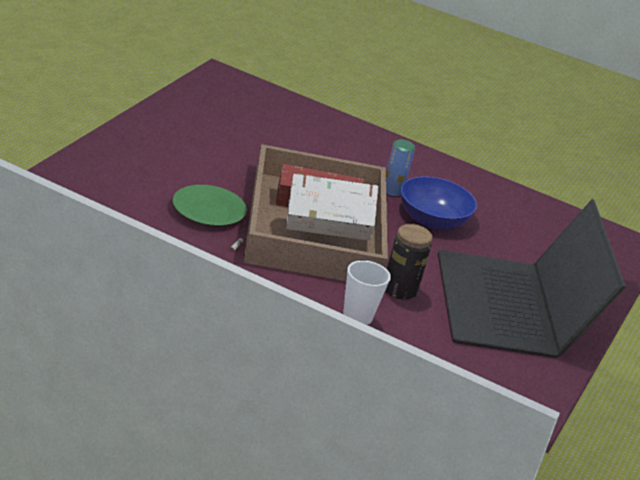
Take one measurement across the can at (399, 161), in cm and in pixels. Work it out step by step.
Actual size ~ 14.2 cm
Opposite edges: (391, 196), (405, 140)
Apparent size = sqrt((405 - 391)**2 + (196 - 140)**2) = 58 px
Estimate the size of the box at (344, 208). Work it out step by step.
Actual size ~ 18.7 cm
Opposite edges: (289, 201), (374, 213)
Apparent size = sqrt((374 - 289)**2 + (213 - 201)**2) = 86 px
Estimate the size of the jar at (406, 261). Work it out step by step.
Actual size ~ 16.4 cm
Opposite edges: (397, 298), (417, 225)
Apparent size = sqrt((417 - 397)**2 + (298 - 225)**2) = 76 px
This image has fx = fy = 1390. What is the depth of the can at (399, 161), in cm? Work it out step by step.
Depth = focal length * actual size / apparent size = 1390 * 14.2 / 58 = 340.3 cm
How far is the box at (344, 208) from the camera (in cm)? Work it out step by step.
Depth = focal length * actual size / apparent size = 1390 * 18.7 / 86 = 302.2 cm
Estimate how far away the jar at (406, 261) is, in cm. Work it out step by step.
Depth = focal length * actual size / apparent size = 1390 * 16.4 / 76 = 299.9 cm
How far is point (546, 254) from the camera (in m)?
3.155
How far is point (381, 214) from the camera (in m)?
3.115
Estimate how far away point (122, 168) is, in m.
3.207
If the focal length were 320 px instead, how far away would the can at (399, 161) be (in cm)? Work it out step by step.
Depth = focal length * actual size / apparent size = 320 * 14.2 / 58 = 78.3 cm
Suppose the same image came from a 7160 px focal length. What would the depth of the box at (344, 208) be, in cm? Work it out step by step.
Depth = focal length * actual size / apparent size = 7160 * 18.7 / 86 = 1556.9 cm
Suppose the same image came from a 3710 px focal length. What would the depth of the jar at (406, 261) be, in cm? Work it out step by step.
Depth = focal length * actual size / apparent size = 3710 * 16.4 / 76 = 800.6 cm
